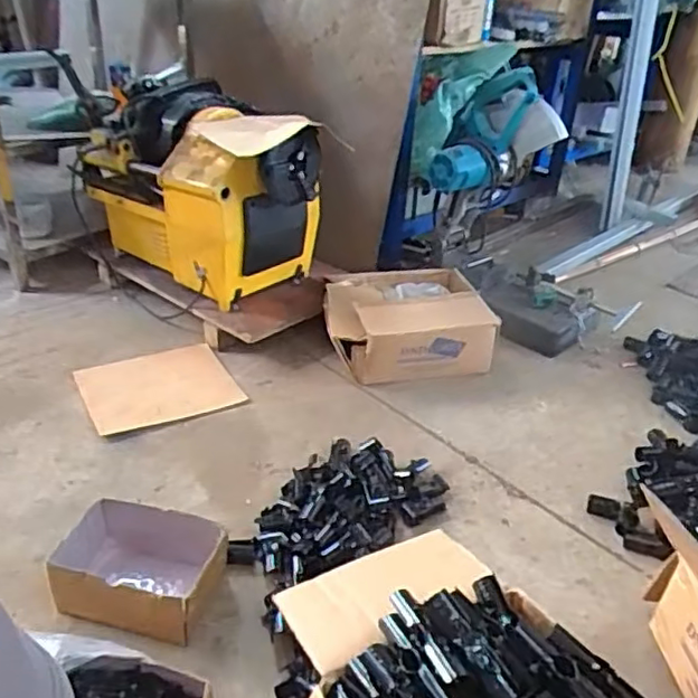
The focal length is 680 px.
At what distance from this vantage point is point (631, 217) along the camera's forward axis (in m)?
2.439

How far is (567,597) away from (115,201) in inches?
54.71

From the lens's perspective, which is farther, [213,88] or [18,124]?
[18,124]

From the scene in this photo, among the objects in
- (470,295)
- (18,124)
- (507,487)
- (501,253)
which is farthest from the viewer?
(501,253)

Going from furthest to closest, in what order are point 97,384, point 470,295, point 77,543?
point 470,295 → point 97,384 → point 77,543

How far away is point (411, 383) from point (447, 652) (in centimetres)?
83.8

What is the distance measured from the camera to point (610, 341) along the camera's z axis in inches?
68.62

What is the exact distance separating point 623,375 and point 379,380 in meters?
0.591

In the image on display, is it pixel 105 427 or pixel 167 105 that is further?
pixel 167 105

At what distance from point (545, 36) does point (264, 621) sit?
187.3cm

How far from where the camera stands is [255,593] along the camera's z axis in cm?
99.5

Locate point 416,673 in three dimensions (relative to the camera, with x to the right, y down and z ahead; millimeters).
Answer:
(71, 340, 711)

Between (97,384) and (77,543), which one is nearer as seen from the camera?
(77,543)

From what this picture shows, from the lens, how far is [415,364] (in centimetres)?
149.5

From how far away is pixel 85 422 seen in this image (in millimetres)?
1322

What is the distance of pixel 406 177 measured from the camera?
6.769 feet

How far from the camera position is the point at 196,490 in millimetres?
1177

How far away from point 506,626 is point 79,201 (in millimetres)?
1779

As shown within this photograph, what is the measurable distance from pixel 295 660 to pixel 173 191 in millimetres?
1067

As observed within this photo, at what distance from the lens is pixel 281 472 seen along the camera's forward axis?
4.054 feet

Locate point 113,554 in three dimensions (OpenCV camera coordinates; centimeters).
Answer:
(-36.0, 31.4, 103.9)

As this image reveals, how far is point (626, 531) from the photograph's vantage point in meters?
1.131

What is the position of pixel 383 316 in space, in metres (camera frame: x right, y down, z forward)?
(0.074, -0.072, 1.484)
